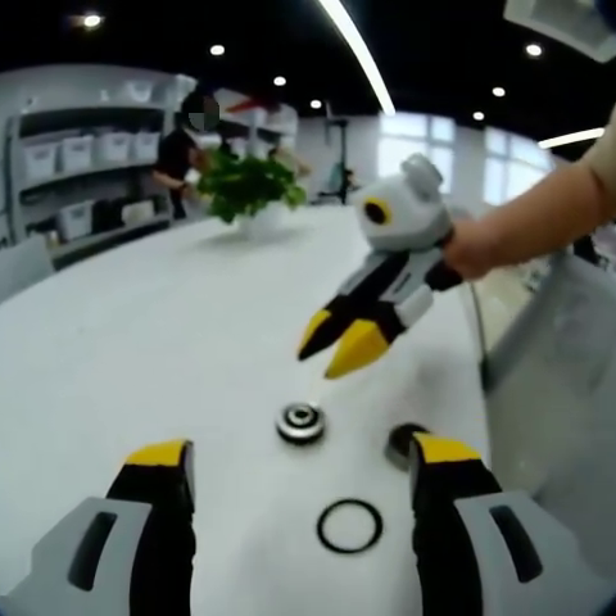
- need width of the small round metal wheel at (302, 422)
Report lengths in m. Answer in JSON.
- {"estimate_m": 0.040}
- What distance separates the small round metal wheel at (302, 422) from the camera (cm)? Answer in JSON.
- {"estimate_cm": 21.0}
